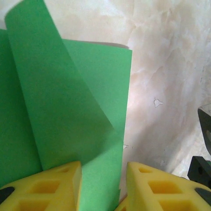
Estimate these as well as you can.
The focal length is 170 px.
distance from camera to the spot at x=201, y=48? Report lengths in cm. About 20.4 centimeters from the camera.
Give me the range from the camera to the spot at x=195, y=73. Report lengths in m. About 0.206 meters from the camera.
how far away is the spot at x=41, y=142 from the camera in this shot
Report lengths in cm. Somewhere near 7.0 centimeters.
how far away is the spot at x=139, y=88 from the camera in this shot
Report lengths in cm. Around 12.5 centimeters.
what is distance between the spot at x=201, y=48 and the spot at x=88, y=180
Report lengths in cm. My estimate is 19.6 centimeters.
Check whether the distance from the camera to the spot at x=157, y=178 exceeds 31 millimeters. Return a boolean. True
